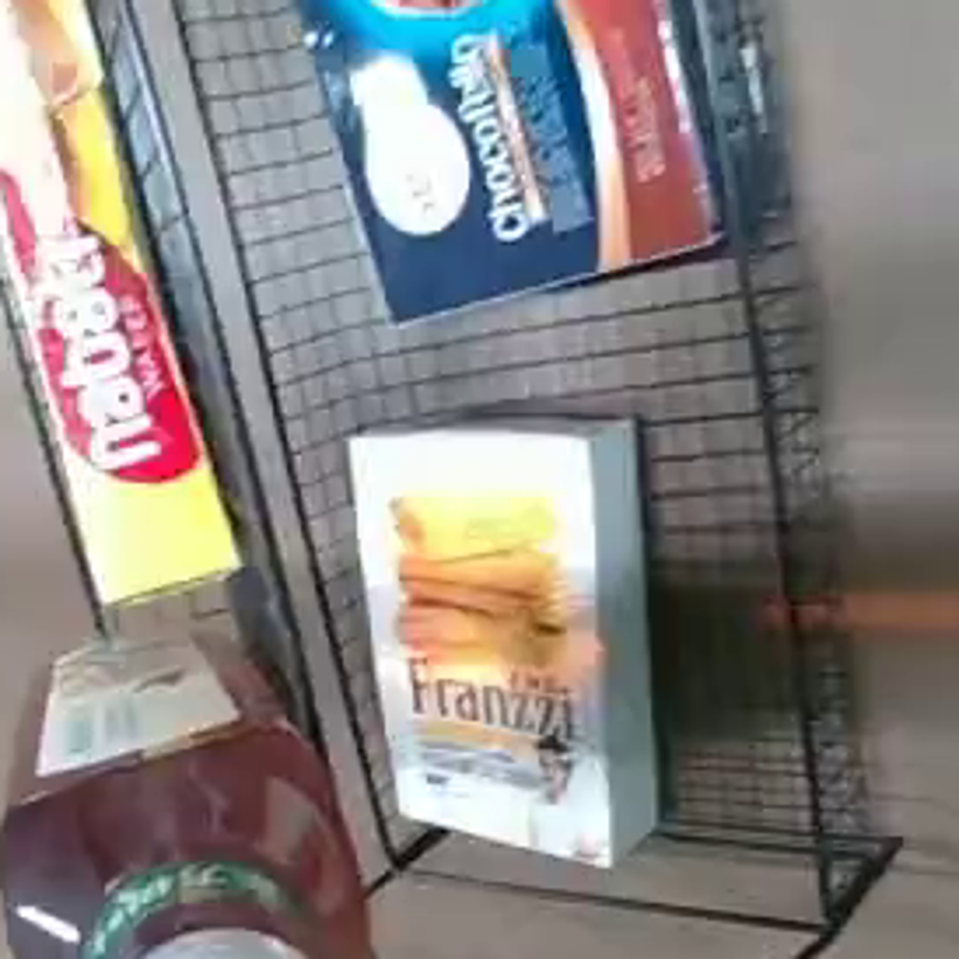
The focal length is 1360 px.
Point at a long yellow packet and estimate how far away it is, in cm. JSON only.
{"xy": [75, 218], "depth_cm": 31.0}
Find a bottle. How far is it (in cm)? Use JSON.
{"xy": [176, 869], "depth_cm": 25.3}
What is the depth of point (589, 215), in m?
0.393
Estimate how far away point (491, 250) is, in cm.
42.1
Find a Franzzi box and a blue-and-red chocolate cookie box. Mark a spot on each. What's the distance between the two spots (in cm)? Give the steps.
Franzzi box: at (498, 638), depth ~ 48.3 cm
Blue-and-red chocolate cookie box: at (523, 50), depth ~ 38.5 cm
Gap in the image plane ~ 16.5 cm
Depth gap = 48.3 - 38.5 = 9.8 cm
Straight-line distance = sqrt(gap in the image plane**2 + depth gap**2) = sqrt(16.5**2 + 9.8**2) = 19.2 cm
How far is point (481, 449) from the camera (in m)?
0.462
